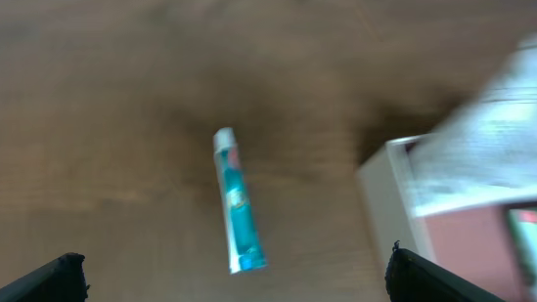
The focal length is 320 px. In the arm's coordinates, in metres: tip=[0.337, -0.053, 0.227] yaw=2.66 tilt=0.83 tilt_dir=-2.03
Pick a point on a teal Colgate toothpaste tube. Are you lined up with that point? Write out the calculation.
Teal Colgate toothpaste tube: at (246, 254)
Spot straight below the gripper: (233, 275)
Gap right in the image ≈ 0.011 m
Gap up in the image ≈ 0.019 m
Image right, in the arm's axes = (cos(yaw), sin(yaw)) = (cos(2.66), sin(2.66)) = (-0.886, 0.463)
Image up, in the arm's axes = (-sin(yaw), cos(yaw)) = (-0.463, -0.886)
Move = gap right × image right + gap up × image up = 0.011 × (-0.886, 0.463) + 0.019 × (-0.463, -0.886) = (-0.019, -0.012) m
Target = tip + move = (0.337, -0.053) + (-0.019, -0.012) = (0.318, -0.065) m
Length of the move = √((-0.019)² + (-0.012)²) = 0.022 m
Lined up (within 0.02 m)? 0.022 ≥ 0.02, so no
